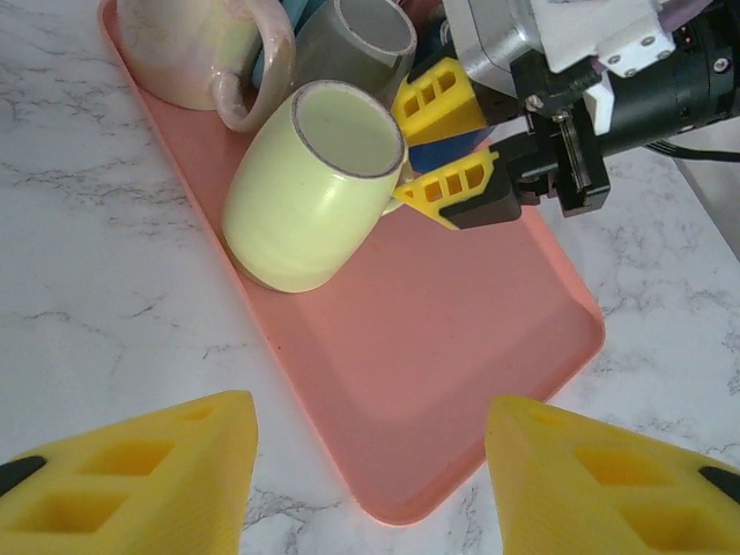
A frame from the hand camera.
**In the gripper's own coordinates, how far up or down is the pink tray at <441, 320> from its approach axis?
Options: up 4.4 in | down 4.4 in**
down 4.4 in

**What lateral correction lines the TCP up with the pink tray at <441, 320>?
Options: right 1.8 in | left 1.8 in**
right 1.8 in

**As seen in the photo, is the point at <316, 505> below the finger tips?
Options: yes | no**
yes

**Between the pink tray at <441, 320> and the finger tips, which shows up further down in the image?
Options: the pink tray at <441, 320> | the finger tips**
the finger tips

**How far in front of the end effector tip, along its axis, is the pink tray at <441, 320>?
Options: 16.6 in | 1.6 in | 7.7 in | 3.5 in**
7.7 in

